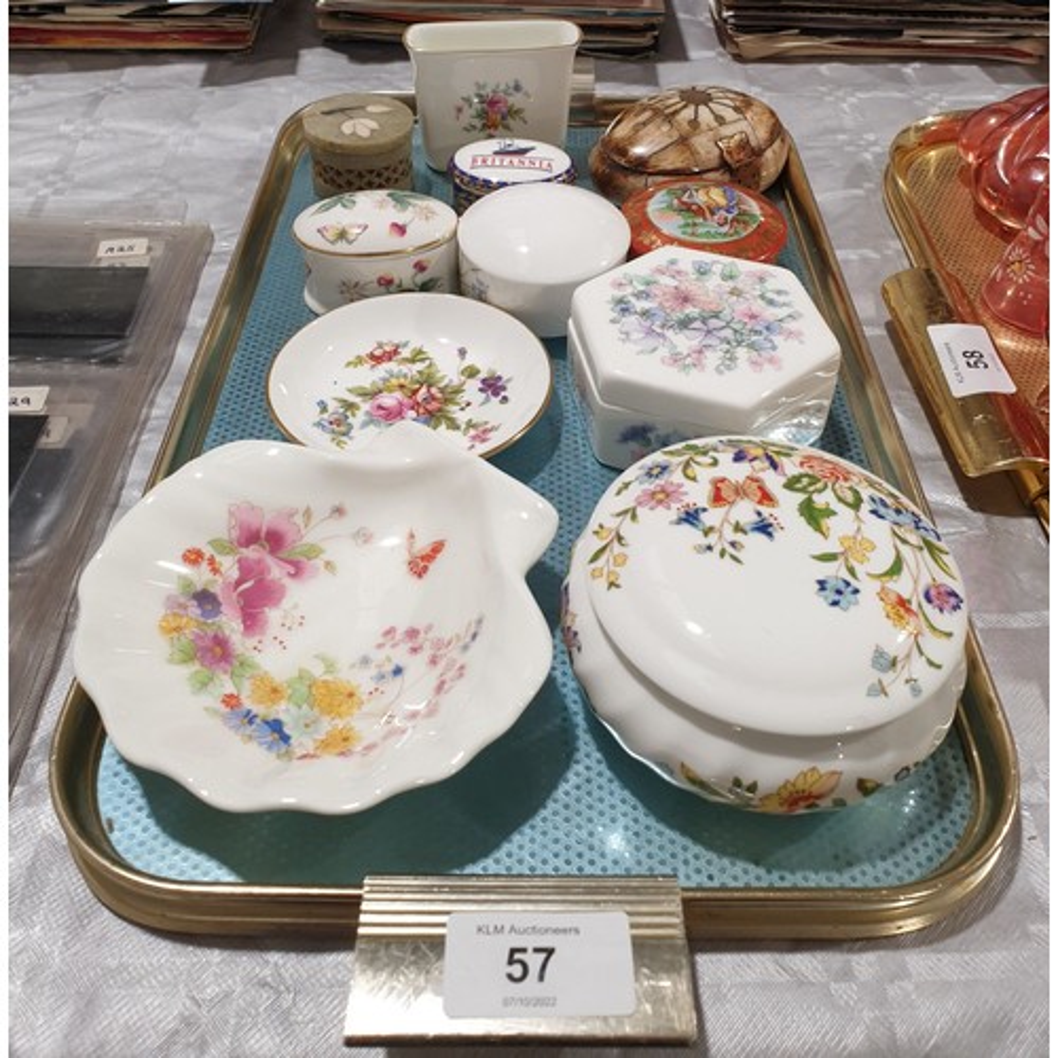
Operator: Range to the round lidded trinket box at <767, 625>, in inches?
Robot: 17.0 in
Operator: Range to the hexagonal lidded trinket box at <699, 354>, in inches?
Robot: 21.0 in
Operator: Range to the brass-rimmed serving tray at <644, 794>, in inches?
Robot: 18.5 in
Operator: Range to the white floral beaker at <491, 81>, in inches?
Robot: 26.7 in
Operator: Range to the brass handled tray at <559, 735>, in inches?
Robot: 19.0 in
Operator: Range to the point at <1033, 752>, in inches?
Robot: 19.9 in
